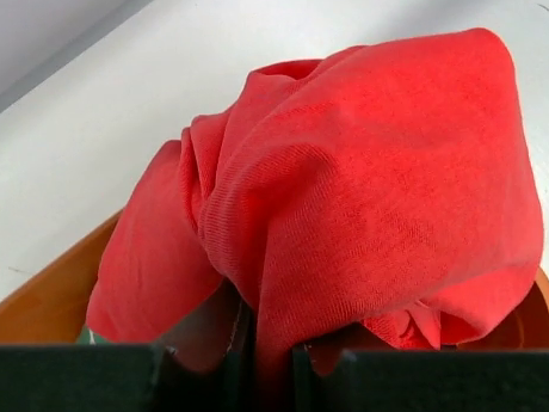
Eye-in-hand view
> What is the range offset of the spot at (60,115) behind the spot at (540,170)?
[a] 51 mm [b] 121 mm [c] 78 mm [d] 188 mm
[c]
> closer to camera: the spot at (463,215) or the spot at (409,2)?
[a] the spot at (463,215) [b] the spot at (409,2)
[a]
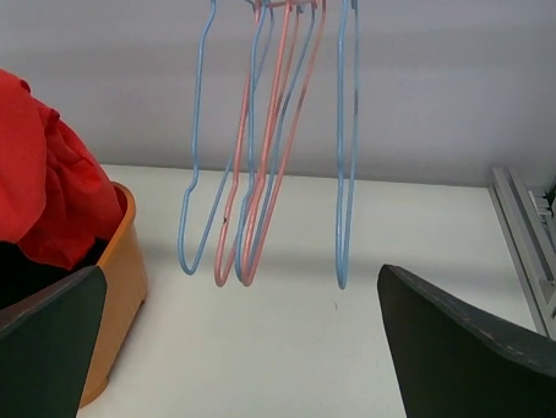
> What is the range offset of the spot at (527,141) behind the spot at (298,410)?
[a] 245 mm [b] 1082 mm [c] 515 mm [d] 117 mm
[a]
> closer to camera: the spot at (116,391) or the spot at (435,97)?
[a] the spot at (435,97) [b] the spot at (116,391)
[b]
